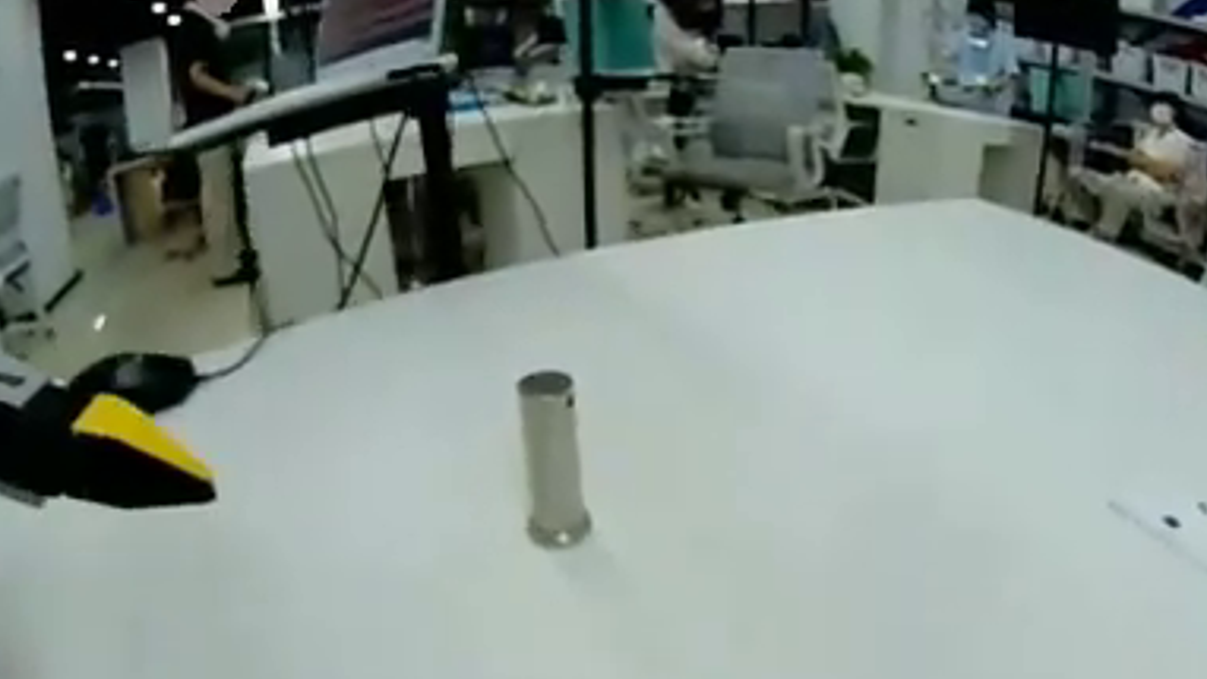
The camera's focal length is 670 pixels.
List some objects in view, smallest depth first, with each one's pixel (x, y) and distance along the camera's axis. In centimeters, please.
black computer mouse: [153, 383]; 35.4 cm
gray office chair: [772, 134]; 239.9 cm

